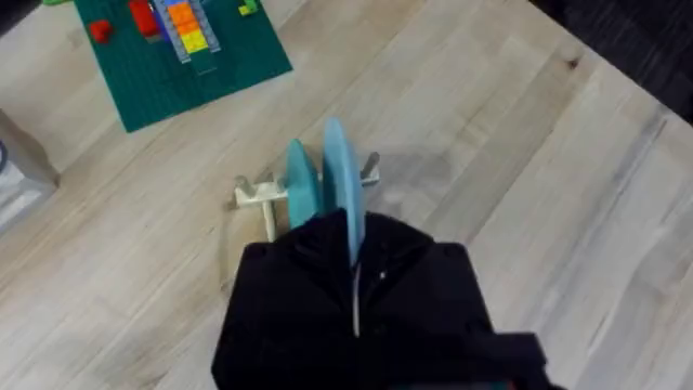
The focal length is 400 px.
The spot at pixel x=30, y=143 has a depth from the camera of 13.4in.
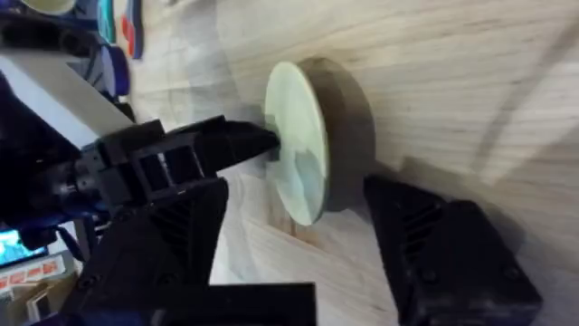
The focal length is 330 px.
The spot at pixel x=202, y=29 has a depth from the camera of 14.1in.
